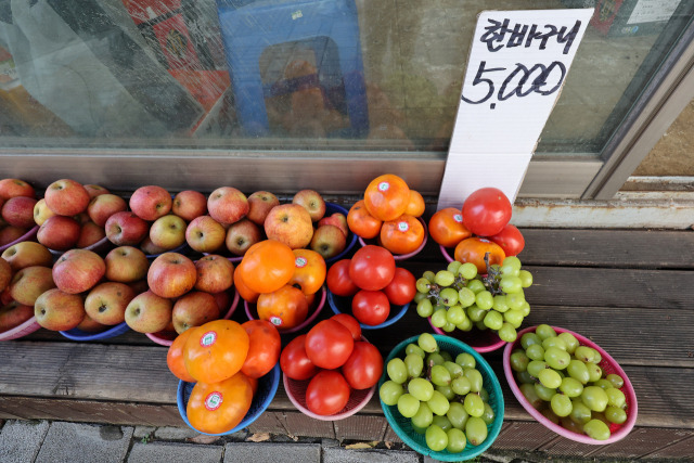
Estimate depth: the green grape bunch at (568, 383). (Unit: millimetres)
537 millimetres.
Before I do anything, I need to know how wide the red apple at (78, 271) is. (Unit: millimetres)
79 millimetres.
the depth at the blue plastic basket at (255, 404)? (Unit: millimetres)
594 millimetres.
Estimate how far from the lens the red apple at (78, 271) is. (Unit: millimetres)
634 millimetres.
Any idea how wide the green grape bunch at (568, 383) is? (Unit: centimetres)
11 centimetres.
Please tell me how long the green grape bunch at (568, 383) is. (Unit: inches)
7 inches.
